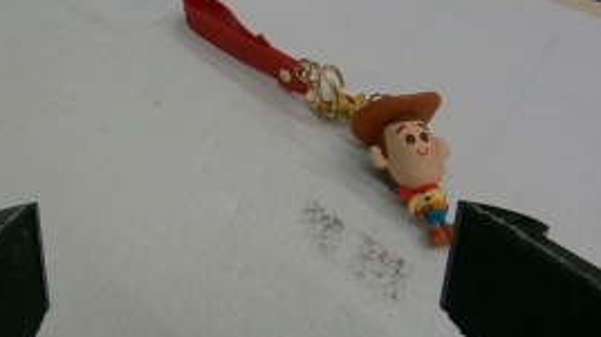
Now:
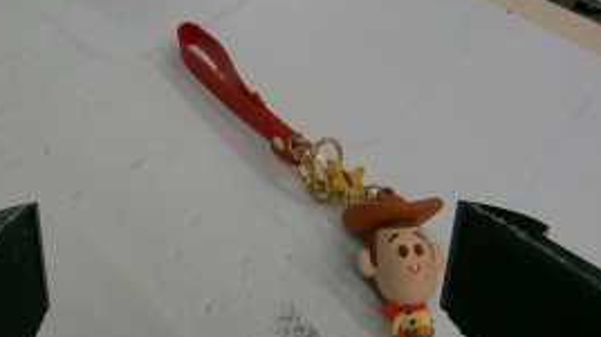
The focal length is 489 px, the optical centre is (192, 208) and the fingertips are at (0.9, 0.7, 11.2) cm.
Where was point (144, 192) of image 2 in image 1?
[167, 123]
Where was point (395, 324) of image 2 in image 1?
[412, 205]
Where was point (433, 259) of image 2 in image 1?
[438, 146]
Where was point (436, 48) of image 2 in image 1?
[414, 5]
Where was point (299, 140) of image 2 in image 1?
[305, 63]
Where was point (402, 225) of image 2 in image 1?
[406, 119]
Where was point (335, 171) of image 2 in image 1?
[339, 95]
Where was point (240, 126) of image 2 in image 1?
[247, 71]
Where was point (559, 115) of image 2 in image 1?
[531, 50]
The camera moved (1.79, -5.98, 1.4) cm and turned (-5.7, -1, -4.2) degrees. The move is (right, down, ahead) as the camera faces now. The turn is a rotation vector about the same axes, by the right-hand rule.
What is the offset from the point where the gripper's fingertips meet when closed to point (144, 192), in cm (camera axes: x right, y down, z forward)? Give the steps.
Match in image 1: (167, 123)
Lens distortion: small
Corrected for the turn = (167, 123) rotated by (5.7, 1, 4.2) degrees = (183, 71)
Shift in y = 71 - 192 = -121 px
Pixels from centre = 71 - 208 = -137 px
Depth = (focal length * move down - pixels from centre * move ahead) / shift = (489 * (-5.98) - (-137) * 1.4) / (-121) = (-2924.22 - (-191.8)) / (-121) = -2732.42 / (-121) = 22.6 cm
Right of the camera = (x - centre x) * depth / focal length = (144 - 192) * 22.6 / 489 = -2.2 cm
Down from the camera = (y - centre y) * depth / focal length = (192 - 208) * 22.6 / 489 = -0.7 cm
Offset = (right, down, depth) - fingertips = (-2.2, -0.7, 22.6) - (0.9, 0.7, 11.2) = (-3.1, -1.4, 11.4) cm
Is that point where the fingertips would close? no
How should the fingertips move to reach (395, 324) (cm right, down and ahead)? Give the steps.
Match in image 1: (412, 205)
Lens distortion: small
Corrected for the turn = (412, 205) rotated by (5.7, 1, 4.2) degrees = (425, 173)
Shift in y = 173 - 324 = -151 px
Pixels from centre = 173 - 208 = -35 px
Depth = (focal length * move down - pixels from centre * move ahead) / shift = (489 * (-5.98) - (-35) * 1.4) / (-151) = (-2924.22 - (-49)) / (-151) = -2875.22 / (-151) = 19.0 cm
Right of the camera = (x - centre x) * depth / focal length = (395 - 192) * 19.0 / 489 = 7.9 cm
Down from the camera = (y - centre y) * depth / focal length = (324 - 208) * 19.0 / 489 = 4.5 cm
Offset = (right, down, depth) - fingertips = (7.9, 4.5, 19.0) - (0.9, 0.7, 11.2) = (7.0, 3.8, 7.8) cm
Is that point where the fingertips would close? no
